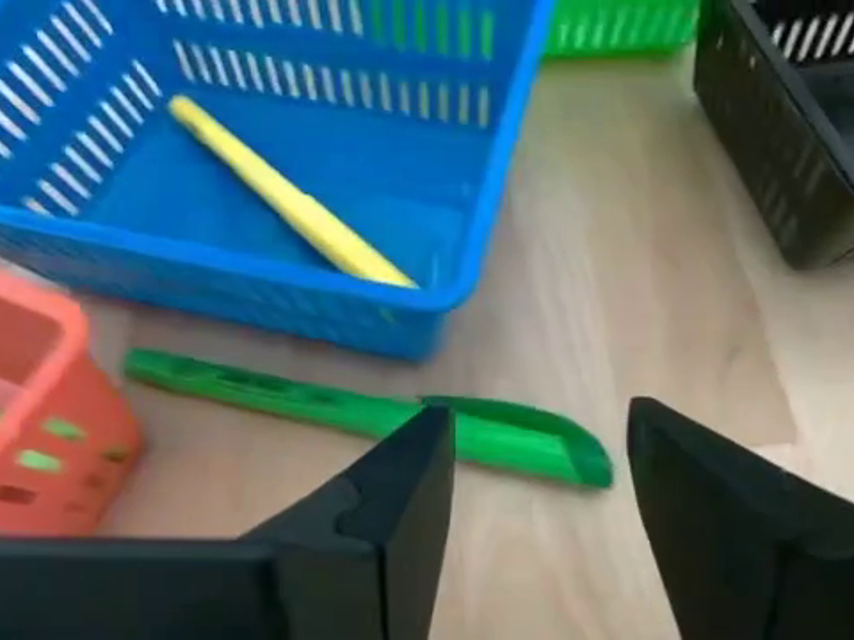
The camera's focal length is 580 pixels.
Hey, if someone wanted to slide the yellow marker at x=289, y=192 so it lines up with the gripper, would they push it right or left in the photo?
right
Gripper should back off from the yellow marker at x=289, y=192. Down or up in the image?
down
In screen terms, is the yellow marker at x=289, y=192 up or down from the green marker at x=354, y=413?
up
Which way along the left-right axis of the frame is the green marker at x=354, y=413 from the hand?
left
